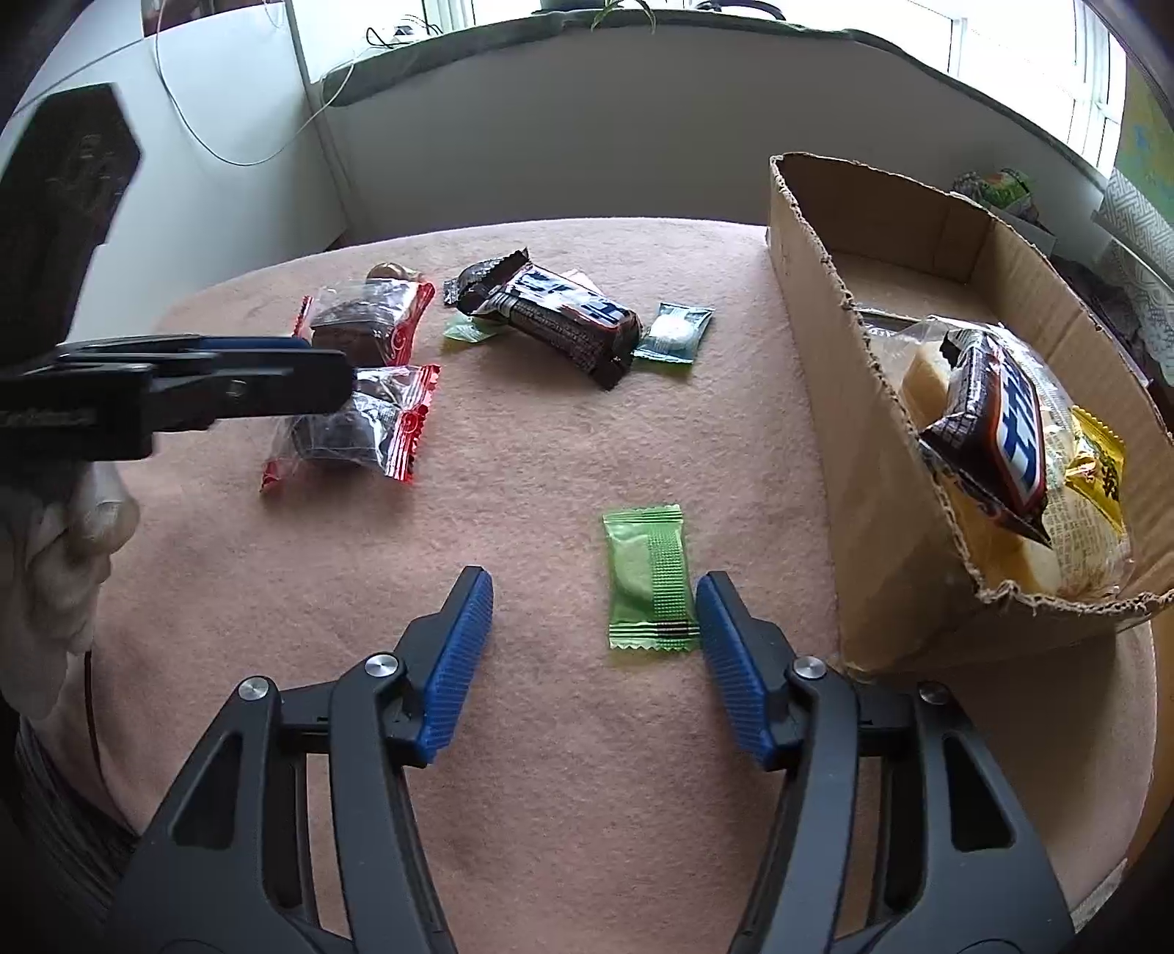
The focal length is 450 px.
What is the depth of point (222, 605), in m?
0.126
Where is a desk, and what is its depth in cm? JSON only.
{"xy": [588, 768], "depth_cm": 9.5}
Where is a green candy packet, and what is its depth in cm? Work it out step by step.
Pixel: (651, 577)
Opposite edges: (610, 586), (688, 576)
Span in pixels = sqrt((688 - 610)^2 + (586 - 576)^2) = 79 px
Real span: about 2.3 cm
Distance from the camera = focal length * real span / span in pixels = 450 * 2.3 / 79 = 13.1 cm
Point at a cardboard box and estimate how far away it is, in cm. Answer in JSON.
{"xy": [872, 469], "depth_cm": 9.1}
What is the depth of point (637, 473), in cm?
15.2
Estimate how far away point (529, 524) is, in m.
0.143
